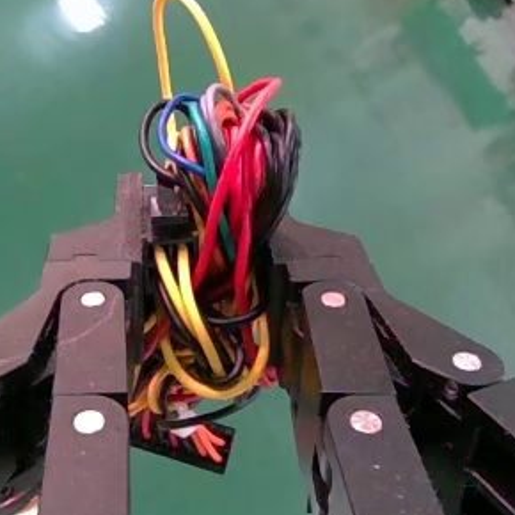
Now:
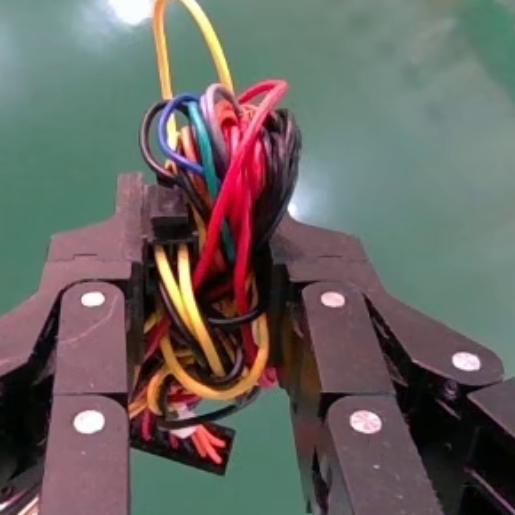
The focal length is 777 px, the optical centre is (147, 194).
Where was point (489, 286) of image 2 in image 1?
[433, 284]
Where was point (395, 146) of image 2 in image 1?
[340, 148]
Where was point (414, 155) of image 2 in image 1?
[359, 157]
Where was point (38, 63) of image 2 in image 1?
out of view
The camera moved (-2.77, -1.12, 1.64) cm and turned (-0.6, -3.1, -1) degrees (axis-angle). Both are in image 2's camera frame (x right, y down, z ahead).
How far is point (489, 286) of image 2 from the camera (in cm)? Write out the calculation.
Same point in image 1: (433, 284)
Lens distortion: small
With the camera's turn undone = (433, 284) rotated by (0.6, 3.1, 1) degrees = (480, 283)
Disparity in x = 480 - 489 = -9 px, too small to triangulate
Depth ~ 303.2 cm
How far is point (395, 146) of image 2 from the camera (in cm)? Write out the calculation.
Same point in image 1: (340, 148)
Lens distortion: small
With the camera's turn undone = (340, 148) rotated by (0.6, 3.1, 1) degrees = (386, 143)
Disparity in x = 386 - 395 = -9 px, too small to triangulate
Depth ~ 298.2 cm
